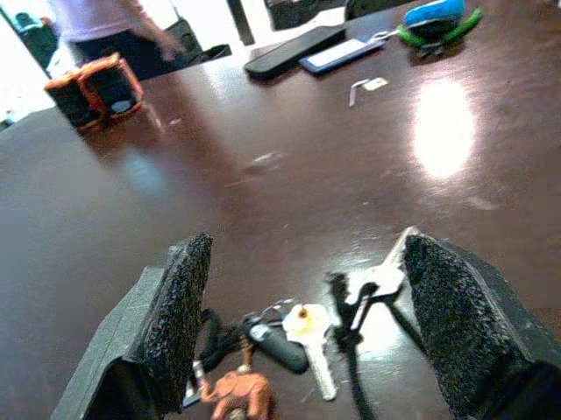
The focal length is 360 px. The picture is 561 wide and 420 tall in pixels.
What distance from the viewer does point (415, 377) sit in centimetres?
14.5

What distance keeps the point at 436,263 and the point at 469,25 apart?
1.467ft

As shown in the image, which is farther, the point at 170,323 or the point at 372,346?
the point at 372,346

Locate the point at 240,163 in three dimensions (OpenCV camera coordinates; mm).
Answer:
(-37, -44, 341)

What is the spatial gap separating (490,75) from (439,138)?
0.368 feet

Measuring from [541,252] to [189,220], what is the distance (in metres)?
0.231

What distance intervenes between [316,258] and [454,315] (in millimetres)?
132

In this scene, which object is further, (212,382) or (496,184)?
(496,184)

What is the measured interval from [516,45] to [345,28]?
0.288 meters

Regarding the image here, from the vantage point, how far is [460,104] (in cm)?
30.0

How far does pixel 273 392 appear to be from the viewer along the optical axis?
159 millimetres

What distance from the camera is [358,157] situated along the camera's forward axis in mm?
288

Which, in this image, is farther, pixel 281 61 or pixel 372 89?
pixel 281 61

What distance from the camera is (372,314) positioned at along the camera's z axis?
0.173m

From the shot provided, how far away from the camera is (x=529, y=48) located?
0.338 meters

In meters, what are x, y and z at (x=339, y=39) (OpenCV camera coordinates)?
(0.094, -0.266, 0.556)

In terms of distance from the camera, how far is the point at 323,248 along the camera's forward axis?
219 millimetres

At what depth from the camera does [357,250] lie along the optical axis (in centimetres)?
20.9

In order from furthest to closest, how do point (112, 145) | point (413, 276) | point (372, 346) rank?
point (112, 145)
point (372, 346)
point (413, 276)

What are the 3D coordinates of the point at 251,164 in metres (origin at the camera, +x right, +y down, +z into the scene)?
(-0.027, -0.042, 0.333)

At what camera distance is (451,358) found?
0.275ft

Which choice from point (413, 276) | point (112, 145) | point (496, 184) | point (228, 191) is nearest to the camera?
point (413, 276)

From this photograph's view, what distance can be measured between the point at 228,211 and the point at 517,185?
7.72 inches
